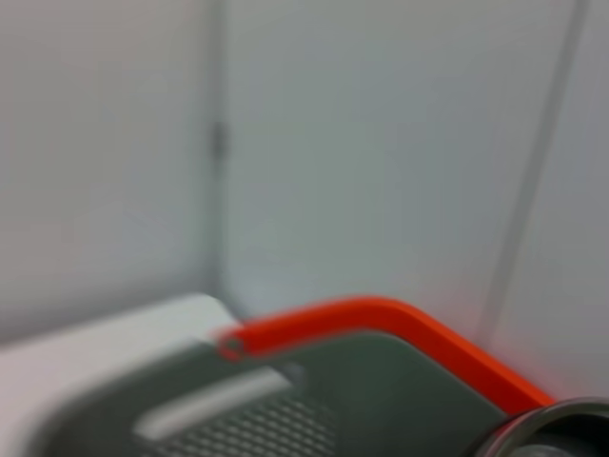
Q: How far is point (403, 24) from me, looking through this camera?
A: Its depth is about 40.4 cm.
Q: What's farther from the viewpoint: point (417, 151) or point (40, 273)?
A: That's point (40, 273).
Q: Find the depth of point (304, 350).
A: Looks like 38.7 cm.
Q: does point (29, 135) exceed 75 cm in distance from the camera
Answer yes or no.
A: No
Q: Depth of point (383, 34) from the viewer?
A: 42.4 cm.
